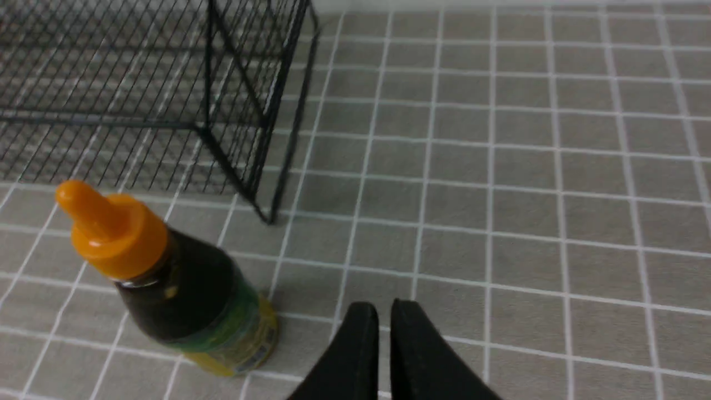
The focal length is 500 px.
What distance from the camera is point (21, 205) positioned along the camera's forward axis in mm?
423

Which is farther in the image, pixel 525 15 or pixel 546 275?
pixel 525 15

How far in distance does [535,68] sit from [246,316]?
339 millimetres

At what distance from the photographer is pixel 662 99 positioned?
16.66 inches

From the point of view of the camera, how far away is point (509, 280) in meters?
0.352

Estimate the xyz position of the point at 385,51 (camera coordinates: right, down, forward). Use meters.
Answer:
(0.029, -0.147, 0.484)

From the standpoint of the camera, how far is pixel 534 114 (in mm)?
427

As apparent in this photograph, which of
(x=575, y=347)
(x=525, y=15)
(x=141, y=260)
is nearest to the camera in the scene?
(x=141, y=260)

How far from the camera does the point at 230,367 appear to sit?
11.77 inches

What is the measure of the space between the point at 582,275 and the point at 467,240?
0.081 m

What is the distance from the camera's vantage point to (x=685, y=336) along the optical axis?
324mm

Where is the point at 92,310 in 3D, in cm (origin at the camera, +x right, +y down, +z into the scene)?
(-19.2, 7.7, 37.0)

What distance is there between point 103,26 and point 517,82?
0.422m

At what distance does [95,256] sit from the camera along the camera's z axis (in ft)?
0.622

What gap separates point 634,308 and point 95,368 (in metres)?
0.365

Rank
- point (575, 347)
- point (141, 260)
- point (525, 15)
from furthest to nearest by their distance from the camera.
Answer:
point (525, 15) > point (575, 347) > point (141, 260)

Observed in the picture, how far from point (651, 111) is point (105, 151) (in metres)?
0.466

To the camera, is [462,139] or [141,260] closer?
[141,260]

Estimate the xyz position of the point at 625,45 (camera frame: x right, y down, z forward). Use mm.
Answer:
(245, -145, 460)

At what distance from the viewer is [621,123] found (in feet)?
1.357

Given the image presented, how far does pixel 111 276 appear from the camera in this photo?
0.200 m

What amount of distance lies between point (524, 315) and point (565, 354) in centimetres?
3.4
